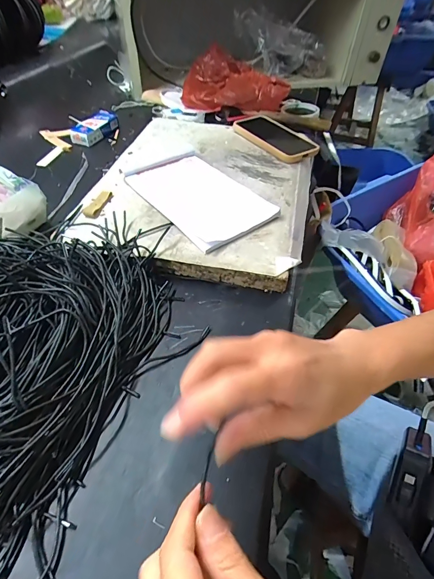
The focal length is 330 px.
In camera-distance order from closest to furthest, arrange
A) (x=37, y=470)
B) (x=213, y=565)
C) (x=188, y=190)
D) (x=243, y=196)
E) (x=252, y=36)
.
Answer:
1. (x=213, y=565)
2. (x=37, y=470)
3. (x=243, y=196)
4. (x=188, y=190)
5. (x=252, y=36)

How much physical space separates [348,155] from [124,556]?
1.919 m

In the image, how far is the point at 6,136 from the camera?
61.4 centimetres

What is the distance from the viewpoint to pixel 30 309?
329 mm

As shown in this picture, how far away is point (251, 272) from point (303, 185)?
23.4 centimetres

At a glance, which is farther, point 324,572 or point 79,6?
point 79,6

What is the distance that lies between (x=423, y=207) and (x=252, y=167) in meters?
0.417

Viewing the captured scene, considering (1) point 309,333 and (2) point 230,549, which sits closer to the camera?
(2) point 230,549

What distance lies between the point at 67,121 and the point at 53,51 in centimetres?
29.0

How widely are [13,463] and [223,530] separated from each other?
0.162 meters

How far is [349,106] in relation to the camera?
7.155 feet

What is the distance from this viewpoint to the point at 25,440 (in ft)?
0.816

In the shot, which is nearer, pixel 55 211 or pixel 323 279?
pixel 55 211

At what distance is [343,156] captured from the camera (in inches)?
68.63

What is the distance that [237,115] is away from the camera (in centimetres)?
70.4

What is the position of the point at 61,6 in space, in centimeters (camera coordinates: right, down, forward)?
(-46.8, -85.3, 100.5)

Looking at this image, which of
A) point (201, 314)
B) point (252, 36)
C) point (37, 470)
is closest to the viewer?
point (37, 470)

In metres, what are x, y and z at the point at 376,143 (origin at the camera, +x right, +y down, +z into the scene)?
(1.033, -0.947, 2.158)

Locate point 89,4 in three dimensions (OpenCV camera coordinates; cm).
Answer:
(-40.4, -90.2, 105.6)

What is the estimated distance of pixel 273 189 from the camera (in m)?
0.507

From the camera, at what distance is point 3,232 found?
1.268 ft

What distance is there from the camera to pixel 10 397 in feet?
0.846

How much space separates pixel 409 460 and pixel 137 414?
0.801 feet
